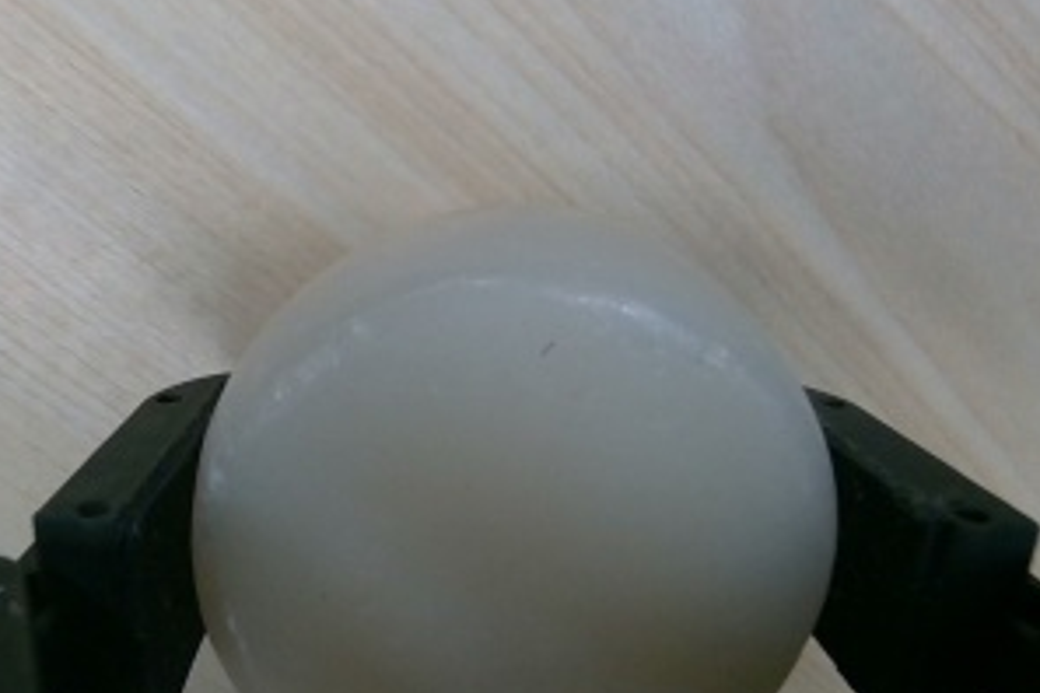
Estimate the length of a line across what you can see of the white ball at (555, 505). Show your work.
Real span ~ 6.2 cm
Edge pixels: (197, 505), (831, 505)
Apparent span = 831 - 197 = 634 px
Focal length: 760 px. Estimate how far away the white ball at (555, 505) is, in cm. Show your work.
Depth = focal length * real span / apparent span = 760 * 6.2 / 634 = 7.4 cm
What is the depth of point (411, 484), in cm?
7.0
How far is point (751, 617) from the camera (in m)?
0.073
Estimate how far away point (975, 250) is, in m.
0.116
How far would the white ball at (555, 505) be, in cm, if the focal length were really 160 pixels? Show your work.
Depth = focal length * real span / apparent span = 160 * 6.2 / 634 = 1.6 cm
